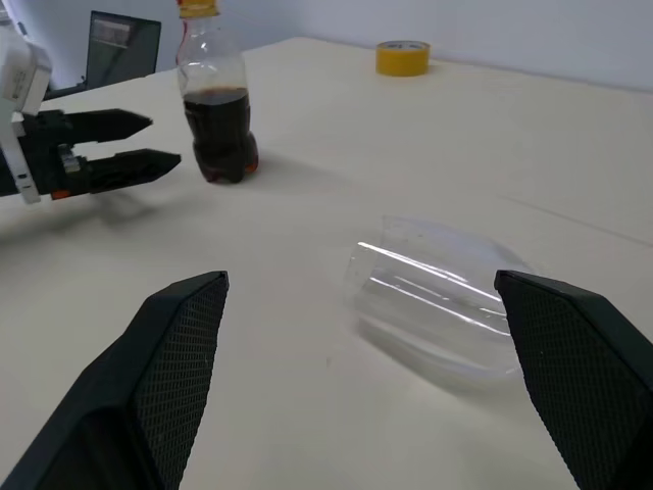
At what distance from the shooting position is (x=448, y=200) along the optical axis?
1.133 feet

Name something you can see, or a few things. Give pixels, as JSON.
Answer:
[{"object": "glass", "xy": [440, 306]}]

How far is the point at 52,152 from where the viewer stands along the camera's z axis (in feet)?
0.991

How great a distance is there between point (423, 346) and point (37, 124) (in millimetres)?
313

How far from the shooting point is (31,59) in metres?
0.260

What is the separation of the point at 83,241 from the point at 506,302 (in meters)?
0.325

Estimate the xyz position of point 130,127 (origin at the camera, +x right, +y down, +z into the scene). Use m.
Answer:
(-0.173, -0.108, 0.357)

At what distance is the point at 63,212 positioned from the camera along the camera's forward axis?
35.4cm

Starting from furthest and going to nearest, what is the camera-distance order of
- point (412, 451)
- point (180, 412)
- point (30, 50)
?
point (30, 50), point (412, 451), point (180, 412)

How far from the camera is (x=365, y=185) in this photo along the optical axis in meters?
0.372

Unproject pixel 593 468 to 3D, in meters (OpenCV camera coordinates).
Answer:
(0.046, 0.037, 0.067)

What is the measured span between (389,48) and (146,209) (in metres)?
0.479

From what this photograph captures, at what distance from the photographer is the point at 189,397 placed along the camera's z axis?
2.91 inches

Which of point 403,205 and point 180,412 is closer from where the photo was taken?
point 180,412

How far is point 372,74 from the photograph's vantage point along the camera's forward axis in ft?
2.140

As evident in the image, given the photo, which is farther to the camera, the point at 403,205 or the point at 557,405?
the point at 403,205

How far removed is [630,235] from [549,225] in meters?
0.056

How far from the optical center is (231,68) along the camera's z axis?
0.334 m
